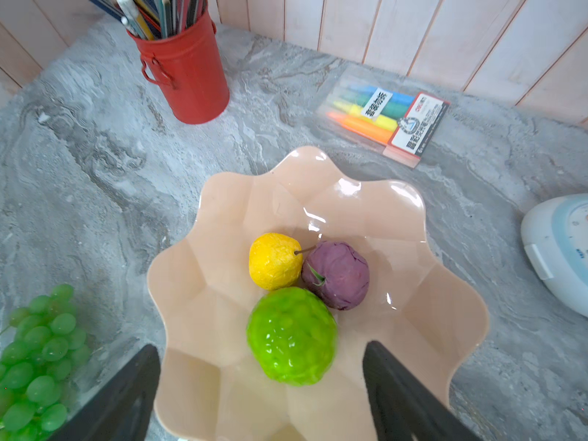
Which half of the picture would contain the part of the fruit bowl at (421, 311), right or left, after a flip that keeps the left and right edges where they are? right
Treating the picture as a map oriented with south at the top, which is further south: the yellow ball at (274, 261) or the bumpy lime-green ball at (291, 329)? the yellow ball
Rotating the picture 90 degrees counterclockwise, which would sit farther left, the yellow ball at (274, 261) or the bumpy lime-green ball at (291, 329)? the yellow ball
